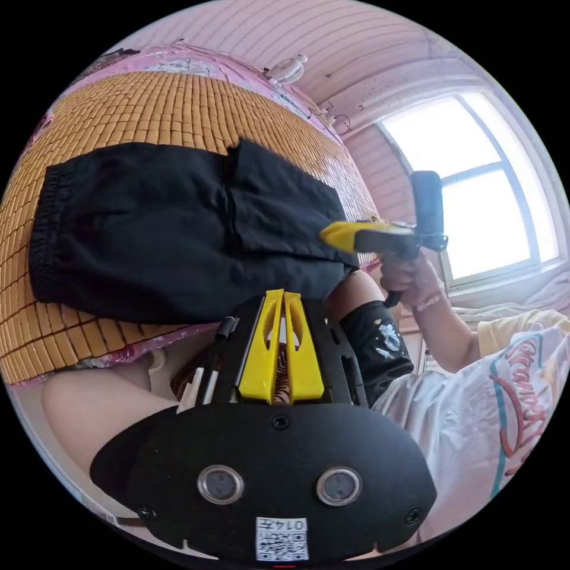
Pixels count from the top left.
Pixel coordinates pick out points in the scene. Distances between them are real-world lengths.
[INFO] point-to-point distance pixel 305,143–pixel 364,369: 84.7 cm
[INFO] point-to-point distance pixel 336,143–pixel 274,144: 89.5 cm
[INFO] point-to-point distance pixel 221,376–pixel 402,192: 198.4 cm
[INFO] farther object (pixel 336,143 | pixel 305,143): pixel 336,143
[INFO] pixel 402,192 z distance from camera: 128.4 cm
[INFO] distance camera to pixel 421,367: 85.0 cm
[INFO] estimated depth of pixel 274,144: 40.7 cm
